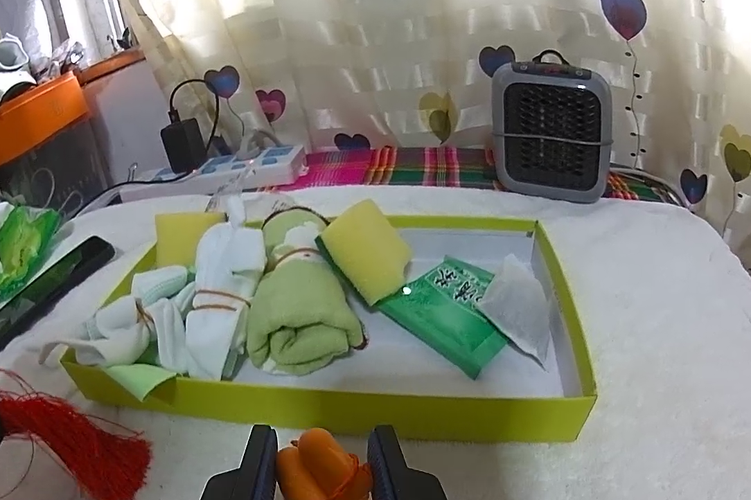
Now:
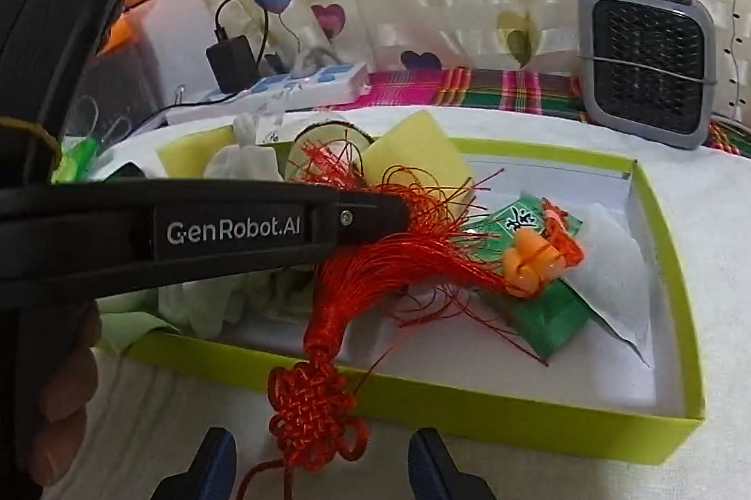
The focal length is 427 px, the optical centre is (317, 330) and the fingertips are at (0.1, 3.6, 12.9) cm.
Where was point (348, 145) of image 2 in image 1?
[310, 227]
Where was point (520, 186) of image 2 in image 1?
[444, 251]
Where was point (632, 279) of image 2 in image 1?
[536, 311]
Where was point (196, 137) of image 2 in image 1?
[187, 217]
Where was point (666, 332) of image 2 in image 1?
[564, 346]
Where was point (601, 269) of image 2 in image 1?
[510, 305]
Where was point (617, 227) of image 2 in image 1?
[525, 272]
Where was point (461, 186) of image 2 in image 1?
[401, 258]
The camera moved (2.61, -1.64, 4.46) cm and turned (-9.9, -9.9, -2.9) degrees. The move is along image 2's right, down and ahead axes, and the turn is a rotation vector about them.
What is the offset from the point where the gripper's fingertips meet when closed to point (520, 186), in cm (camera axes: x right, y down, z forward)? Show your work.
In image 1: (444, 251)
Lens distortion: too large to triangulate
Depth ~ 20.0 cm
Right of the camera ~ 10.8 cm
Down from the camera ~ -7.7 cm
From the fingertips = (right, down, depth) - fingertips = (10.8, -7.7, 20.0) - (0.1, 3.6, 12.9) = (10.7, -11.3, 7.1) cm
Between the fingers? no
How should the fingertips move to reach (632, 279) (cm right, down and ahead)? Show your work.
In image 1: (536, 311)
Lens distortion: too large to triangulate
Depth ~ 13.2 cm
Right of the camera ~ 12.3 cm
Down from the camera ~ -2.0 cm
From the fingertips = (right, down, depth) - fingertips = (12.3, -2.0, 13.2) - (0.1, 3.6, 12.9) = (12.2, -5.6, 0.3) cm
Between the fingers? no
